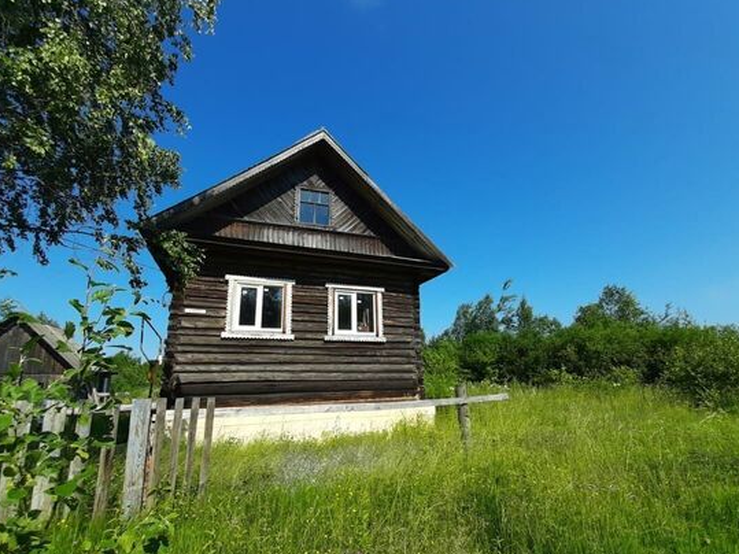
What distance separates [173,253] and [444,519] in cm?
704

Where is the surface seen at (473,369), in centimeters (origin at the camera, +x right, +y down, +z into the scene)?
(546, 489, 2160)

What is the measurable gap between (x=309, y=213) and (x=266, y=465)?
7.27 meters

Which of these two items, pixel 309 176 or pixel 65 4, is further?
pixel 309 176

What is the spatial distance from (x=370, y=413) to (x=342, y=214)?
556 centimetres

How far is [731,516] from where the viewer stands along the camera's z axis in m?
3.44

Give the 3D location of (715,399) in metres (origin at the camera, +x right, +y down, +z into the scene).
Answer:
(8.14, 2.90, 9.84)

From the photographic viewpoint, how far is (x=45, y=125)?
6.78m

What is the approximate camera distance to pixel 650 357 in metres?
15.5

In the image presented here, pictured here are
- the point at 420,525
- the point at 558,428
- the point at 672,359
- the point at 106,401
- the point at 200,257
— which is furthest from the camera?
the point at 672,359

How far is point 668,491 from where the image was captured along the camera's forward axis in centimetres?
408

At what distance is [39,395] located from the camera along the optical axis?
180 cm

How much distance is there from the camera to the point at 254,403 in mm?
9551

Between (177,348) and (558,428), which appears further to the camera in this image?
(177,348)

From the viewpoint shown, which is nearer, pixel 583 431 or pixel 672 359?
pixel 583 431

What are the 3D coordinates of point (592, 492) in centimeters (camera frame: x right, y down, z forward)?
(210, 204, 389)

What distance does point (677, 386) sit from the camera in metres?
11.3

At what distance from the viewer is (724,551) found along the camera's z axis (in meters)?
2.86

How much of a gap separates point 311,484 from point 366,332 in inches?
281

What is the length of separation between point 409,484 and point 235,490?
72.9 inches

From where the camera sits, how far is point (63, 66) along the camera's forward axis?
588 centimetres

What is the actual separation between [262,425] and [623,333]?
14.6 metres

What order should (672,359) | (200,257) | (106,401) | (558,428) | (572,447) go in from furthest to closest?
1. (672,359)
2. (200,257)
3. (558,428)
4. (572,447)
5. (106,401)
